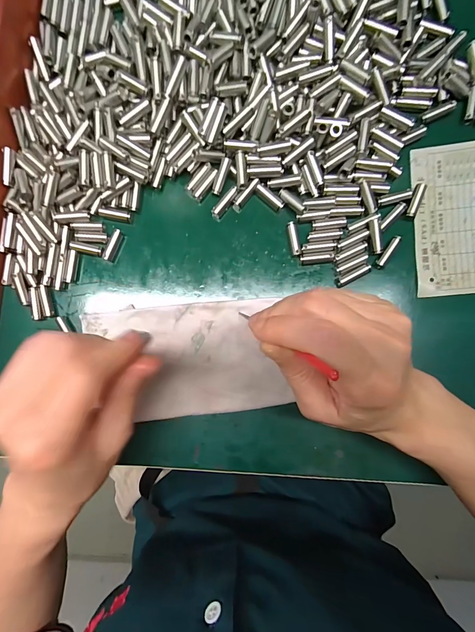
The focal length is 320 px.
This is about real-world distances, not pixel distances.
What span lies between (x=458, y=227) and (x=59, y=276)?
30.2cm

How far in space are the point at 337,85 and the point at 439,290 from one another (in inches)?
6.45

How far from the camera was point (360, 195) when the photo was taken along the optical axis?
0.247 m

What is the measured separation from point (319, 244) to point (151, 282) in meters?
0.132

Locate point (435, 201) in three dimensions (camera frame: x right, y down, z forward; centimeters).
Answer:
(14.6, -8.2, 25.4)

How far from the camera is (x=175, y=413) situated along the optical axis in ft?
0.789

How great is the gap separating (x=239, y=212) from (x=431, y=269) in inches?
5.88

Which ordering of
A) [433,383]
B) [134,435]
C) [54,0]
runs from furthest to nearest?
[54,0] > [134,435] > [433,383]

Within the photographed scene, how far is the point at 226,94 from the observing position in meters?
0.251

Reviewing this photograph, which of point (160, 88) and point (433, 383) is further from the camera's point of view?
point (160, 88)

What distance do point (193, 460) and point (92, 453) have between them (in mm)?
108

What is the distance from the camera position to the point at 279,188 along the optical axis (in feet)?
0.825

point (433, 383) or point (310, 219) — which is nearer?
point (433, 383)

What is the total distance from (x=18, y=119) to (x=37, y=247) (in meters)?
0.092

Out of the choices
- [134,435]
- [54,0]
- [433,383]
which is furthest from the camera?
[54,0]

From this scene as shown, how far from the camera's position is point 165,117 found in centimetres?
24.5

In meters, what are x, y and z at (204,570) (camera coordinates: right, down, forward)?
(-0.022, 0.166, 0.188)

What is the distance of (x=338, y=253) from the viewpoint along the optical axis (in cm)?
24.6

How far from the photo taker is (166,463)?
23.9 centimetres

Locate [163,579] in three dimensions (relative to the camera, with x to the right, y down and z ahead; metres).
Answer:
(-0.048, 0.173, 0.188)

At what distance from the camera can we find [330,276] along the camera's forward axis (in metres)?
0.251

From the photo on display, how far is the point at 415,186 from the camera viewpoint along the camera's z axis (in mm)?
251
